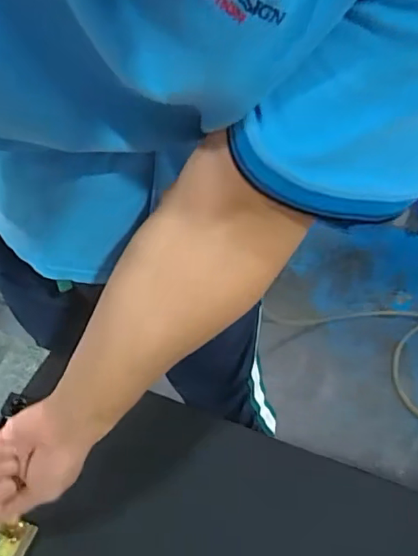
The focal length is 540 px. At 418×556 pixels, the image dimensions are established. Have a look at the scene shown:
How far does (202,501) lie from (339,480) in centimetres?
23.3

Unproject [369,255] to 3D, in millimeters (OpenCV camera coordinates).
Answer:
(411, -44, 1461)

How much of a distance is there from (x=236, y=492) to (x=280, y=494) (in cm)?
7.6

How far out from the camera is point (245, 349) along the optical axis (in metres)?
0.679

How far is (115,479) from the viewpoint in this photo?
1.942 ft

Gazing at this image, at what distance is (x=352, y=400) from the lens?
48.55 inches

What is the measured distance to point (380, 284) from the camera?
1.402m

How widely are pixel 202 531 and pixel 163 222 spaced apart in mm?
641

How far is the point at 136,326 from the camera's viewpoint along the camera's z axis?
1.256 feet

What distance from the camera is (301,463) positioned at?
0.807 meters

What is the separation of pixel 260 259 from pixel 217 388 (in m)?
0.379

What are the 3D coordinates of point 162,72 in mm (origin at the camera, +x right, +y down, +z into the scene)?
(-22, -88, 256)

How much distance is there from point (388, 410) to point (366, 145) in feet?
3.489

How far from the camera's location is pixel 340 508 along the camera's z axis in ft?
2.384

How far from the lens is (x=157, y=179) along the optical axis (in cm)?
41.8

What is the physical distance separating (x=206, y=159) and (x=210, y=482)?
671mm

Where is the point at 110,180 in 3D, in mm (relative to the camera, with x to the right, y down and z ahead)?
(-73, -68, 405)

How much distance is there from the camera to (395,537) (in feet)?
2.137
